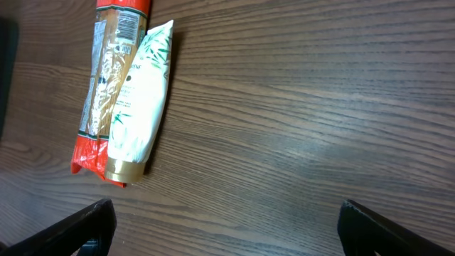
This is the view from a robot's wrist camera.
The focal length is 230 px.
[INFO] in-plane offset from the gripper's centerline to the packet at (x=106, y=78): Left by 16.3 centimetres, then up by 0.1 centimetres.
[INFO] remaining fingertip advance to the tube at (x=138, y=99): 20.6 centimetres.
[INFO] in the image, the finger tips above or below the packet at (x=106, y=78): Below.
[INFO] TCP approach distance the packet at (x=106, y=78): 23.8 centimetres.
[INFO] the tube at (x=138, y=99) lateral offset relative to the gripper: Left by 11.0 centimetres.
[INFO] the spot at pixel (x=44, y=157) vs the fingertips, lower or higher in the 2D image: Higher.
